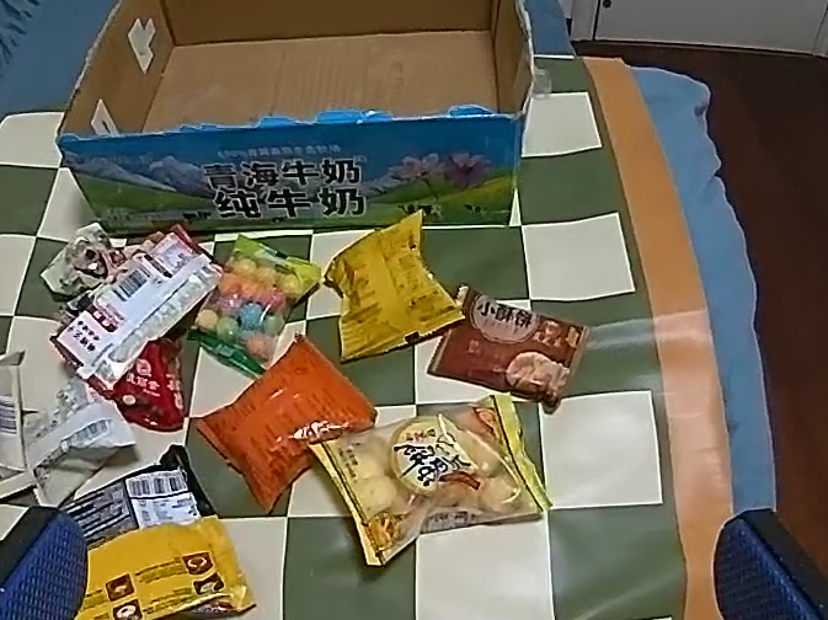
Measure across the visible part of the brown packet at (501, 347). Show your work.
True span ≈ 7.3 cm
Endpoints: (449, 329), (572, 372)
Apparent span = √((572 - 449)² + (372 - 329)²) = 130 px
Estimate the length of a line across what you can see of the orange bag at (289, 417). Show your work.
True span ≈ 8.1 cm
Endpoints: (230, 466), (343, 374)
Apparent span = √((343 - 230)² + (466 - 374)²) = 146 px
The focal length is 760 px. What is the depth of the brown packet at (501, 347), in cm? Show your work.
Distance from the camera = focal length × true span / apparent span = 760 × 7.3 / 130 = 42.7 cm
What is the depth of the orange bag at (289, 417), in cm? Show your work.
Distance from the camera = focal length × true span / apparent span = 760 × 8.1 / 146 = 42.2 cm
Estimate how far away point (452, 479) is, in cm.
37.3
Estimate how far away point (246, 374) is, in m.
0.448
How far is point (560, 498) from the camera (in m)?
0.385
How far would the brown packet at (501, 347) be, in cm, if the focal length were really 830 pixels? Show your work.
Distance from the camera = focal length × true span / apparent span = 830 × 7.3 / 130 = 46.6 cm
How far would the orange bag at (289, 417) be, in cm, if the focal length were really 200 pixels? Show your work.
Distance from the camera = focal length × true span / apparent span = 200 × 8.1 / 146 = 11.1 cm
